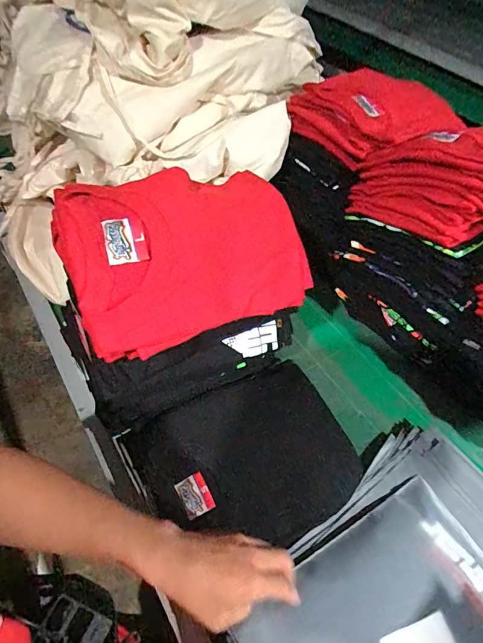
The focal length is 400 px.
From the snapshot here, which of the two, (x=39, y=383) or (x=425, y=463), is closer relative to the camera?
(x=425, y=463)

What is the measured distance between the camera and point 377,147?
634 millimetres

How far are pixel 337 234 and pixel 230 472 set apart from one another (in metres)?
0.478

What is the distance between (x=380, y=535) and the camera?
539 mm

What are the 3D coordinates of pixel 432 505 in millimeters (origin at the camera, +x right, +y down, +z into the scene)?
(273, 263, 570)

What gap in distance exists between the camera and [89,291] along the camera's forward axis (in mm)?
396

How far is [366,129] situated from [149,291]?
0.468 m

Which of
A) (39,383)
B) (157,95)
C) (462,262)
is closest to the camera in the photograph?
(462,262)

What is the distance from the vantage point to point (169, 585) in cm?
36.5

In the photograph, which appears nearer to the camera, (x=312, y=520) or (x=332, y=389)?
(x=312, y=520)

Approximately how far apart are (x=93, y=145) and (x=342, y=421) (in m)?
0.641

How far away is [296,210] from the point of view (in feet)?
2.647

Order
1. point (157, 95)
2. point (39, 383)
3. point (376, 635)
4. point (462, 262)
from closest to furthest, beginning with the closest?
1. point (376, 635)
2. point (462, 262)
3. point (157, 95)
4. point (39, 383)

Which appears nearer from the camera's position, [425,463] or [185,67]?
[425,463]

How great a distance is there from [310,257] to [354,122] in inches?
10.50

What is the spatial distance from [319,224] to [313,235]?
29 mm

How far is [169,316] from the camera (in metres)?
0.422

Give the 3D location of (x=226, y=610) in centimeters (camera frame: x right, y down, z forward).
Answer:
(-1.4, 26.5, 36.5)

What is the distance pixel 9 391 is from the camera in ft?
3.603

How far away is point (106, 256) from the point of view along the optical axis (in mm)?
396

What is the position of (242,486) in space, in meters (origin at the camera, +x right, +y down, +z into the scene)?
(0.001, 0.236, 0.571)

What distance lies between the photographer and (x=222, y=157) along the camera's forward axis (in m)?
0.703

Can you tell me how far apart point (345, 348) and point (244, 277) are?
36.3 cm
